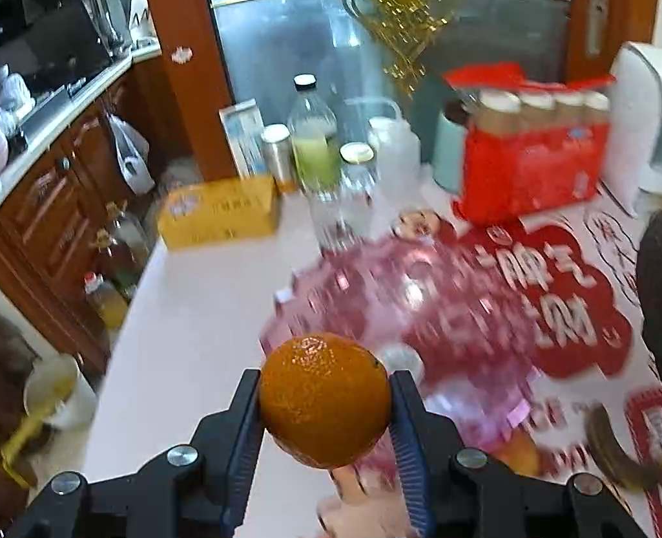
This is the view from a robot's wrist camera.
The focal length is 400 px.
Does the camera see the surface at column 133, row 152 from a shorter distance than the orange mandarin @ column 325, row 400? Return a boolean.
False

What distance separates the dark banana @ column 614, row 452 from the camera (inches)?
11.8 inches

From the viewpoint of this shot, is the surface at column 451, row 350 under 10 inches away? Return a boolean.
False

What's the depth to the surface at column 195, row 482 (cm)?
6.9 centimetres

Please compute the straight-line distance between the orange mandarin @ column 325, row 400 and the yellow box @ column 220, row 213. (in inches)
20.6 inches

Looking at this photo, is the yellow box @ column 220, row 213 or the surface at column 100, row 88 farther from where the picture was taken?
The surface at column 100, row 88

